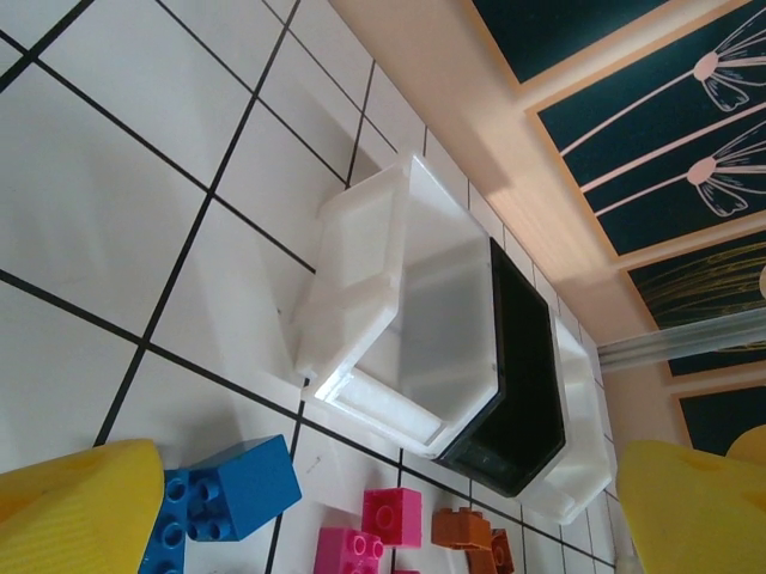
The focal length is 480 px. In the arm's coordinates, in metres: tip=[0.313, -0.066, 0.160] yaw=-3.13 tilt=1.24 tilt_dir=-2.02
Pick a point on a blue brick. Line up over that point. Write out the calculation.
Blue brick: at (222, 496)
Spot straight below the gripper: (60, 511)
Gap right in the picture ~ 0.047 m
Gap up in the picture ~ 0.008 m
Picture right, in the arm's axes = (cos(yaw), sin(yaw)) = (cos(-3.13), sin(-3.13)) = (-1.000, -0.012)
Picture up, in the arm's axes = (-sin(yaw), cos(yaw)) = (0.012, -1.000)
Move = gap right * picture right + gap up * picture up = 0.047 * (-1.000, -0.012) + 0.008 * (0.012, -1.000) = (-0.047, -0.009) m
Goal = tip + move = (0.313, -0.066) + (-0.047, -0.009) = (0.266, -0.075) m
Length of the move = sqrt((-0.047)**2 + (-0.009)**2) = 0.048 m
Lined up already (within 0.02 m)? 0.048 >= 0.02, so no
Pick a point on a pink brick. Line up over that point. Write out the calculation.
Pink brick: at (393, 517)
Spot straight below the gripper: (60, 511)
Gap right in the picture ~ 0.171 m
Gap up in the picture ~ 0.011 m
Picture right, in the arm's axes = (cos(yaw), sin(yaw)) = (cos(-3.13), sin(-3.13)) = (-1.000, -0.012)
Picture up, in the arm's axes = (-sin(yaw), cos(yaw)) = (0.012, -1.000)
Move = gap right * picture right + gap up * picture up = 0.171 * (-1.000, -0.012) + 0.011 * (0.012, -1.000) = (-0.171, -0.013) m
Goal = tip + move = (0.313, -0.066) + (-0.171, -0.013) = (0.142, -0.079) m
Length of the move = sqrt((-0.171)**2 + (-0.013)**2) = 0.171 m
Lined up already (within 0.02 m)? 0.171 >= 0.02, so no
